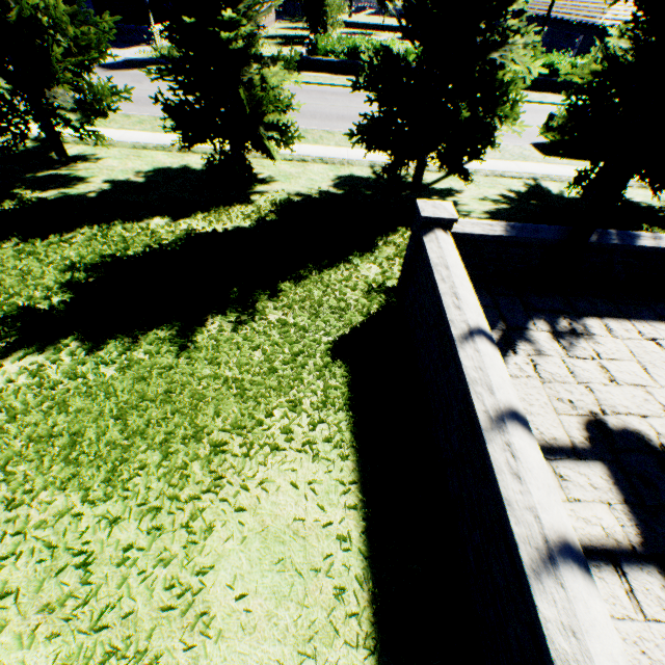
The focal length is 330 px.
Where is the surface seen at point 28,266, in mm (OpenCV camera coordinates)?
(-5081, -1103, 5559)

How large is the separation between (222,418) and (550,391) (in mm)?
3470

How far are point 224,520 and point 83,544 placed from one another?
108cm

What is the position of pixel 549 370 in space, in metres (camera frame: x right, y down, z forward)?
(2.42, 0.42, 3.71)

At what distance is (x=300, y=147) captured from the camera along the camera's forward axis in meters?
12.2

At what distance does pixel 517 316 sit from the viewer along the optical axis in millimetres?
4312

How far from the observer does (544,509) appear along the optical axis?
189 centimetres

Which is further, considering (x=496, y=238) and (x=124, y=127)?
(x=124, y=127)

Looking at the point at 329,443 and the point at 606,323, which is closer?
the point at 329,443

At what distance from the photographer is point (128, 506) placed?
286cm

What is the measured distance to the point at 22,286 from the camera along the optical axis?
5.07 meters

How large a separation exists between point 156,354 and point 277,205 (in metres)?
5.99

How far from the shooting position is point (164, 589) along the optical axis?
2434 mm

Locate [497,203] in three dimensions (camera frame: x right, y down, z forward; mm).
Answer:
(4771, -3748, 9633)

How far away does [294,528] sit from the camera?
9.16 ft

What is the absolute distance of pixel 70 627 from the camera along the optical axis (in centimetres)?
227

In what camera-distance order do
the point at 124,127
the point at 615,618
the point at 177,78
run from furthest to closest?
1. the point at 124,127
2. the point at 177,78
3. the point at 615,618

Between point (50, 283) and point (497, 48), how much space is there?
10156 millimetres

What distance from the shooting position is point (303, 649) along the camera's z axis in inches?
88.2

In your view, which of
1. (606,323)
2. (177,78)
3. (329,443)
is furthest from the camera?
(177,78)

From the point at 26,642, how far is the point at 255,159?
12.1 metres

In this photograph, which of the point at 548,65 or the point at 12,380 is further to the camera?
the point at 548,65

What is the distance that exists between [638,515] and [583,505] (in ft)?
1.42
